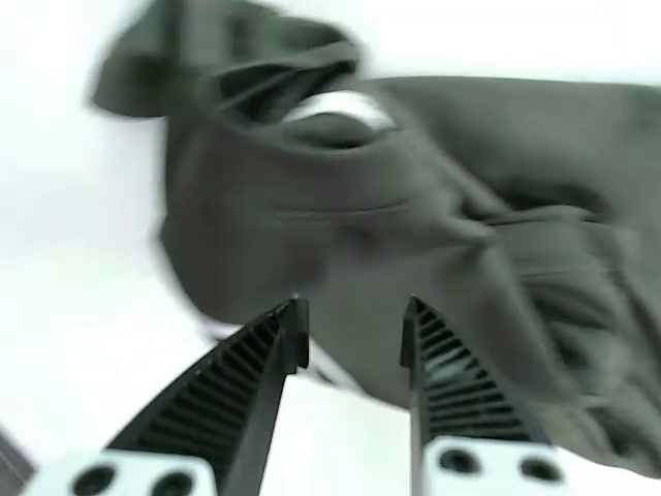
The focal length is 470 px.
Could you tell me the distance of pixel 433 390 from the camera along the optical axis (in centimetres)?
9.3

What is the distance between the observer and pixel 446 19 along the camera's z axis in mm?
178

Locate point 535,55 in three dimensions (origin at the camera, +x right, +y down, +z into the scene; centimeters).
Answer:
(7.8, -7.3, 17.8)

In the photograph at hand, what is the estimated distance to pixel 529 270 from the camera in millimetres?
162

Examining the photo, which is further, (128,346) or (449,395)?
(128,346)

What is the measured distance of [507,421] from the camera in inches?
3.34

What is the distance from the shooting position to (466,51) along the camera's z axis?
17.9cm

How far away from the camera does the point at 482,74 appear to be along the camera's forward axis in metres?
0.179

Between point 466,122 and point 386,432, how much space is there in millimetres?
132

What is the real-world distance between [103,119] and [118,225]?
0.044m

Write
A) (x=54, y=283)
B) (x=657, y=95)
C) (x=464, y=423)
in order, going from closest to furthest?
(x=464, y=423) → (x=657, y=95) → (x=54, y=283)

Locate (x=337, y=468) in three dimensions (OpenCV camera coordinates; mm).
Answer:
(3, 97, 206)

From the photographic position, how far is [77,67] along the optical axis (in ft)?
0.623

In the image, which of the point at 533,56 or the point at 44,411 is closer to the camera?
the point at 533,56

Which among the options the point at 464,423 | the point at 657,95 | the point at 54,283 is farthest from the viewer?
the point at 54,283

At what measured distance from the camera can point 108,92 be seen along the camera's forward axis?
183mm

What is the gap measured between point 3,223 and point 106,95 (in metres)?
0.074

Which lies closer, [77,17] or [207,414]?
[207,414]

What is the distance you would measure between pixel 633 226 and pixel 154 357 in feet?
0.657

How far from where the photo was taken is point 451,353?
10.4 centimetres

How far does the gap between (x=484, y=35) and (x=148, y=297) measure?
0.172 m

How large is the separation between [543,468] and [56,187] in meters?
0.203

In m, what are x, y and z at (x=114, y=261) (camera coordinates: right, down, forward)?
(-0.092, 0.006, 0.200)
